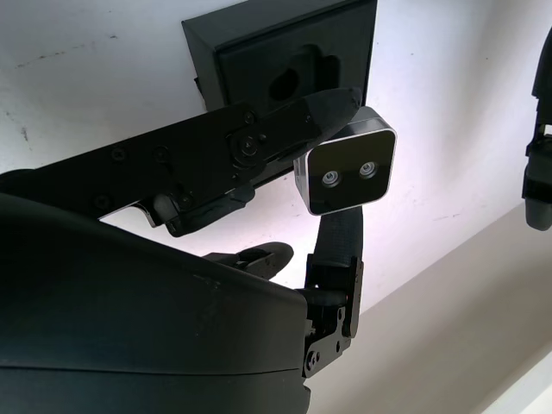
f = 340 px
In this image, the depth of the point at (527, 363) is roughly 64.2 centimetres.
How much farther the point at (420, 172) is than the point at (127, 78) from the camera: 20.5 centimetres.
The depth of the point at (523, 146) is 48.0 centimetres.
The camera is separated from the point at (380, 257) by 48.5 centimetres.
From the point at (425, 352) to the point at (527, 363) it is 18.2 centimetres.
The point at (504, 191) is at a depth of 57.3 centimetres.
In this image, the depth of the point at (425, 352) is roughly 68.7 centimetres.
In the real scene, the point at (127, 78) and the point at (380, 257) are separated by 41.0 centimetres, point to point.
